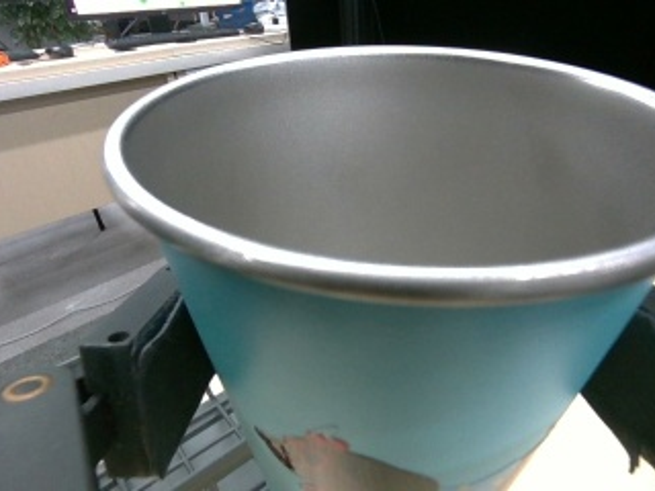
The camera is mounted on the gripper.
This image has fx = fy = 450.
Q: What depth does the camera see the point at (383, 21) at in feet? Format: JSON
A: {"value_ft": 4.2}
Q: For the point at (56, 269) and the point at (623, 25), whose distance to the camera is larger? Format: JSON
A: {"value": "point at (56, 269)"}
Q: Let me check the distance from the point at (383, 21) to the point at (408, 203). Measure in feet. Format: JSON
A: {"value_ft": 4.3}
Q: Estimate the distance between the camera and the point at (213, 50). Measure in feet. Format: JSON
A: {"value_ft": 5.1}
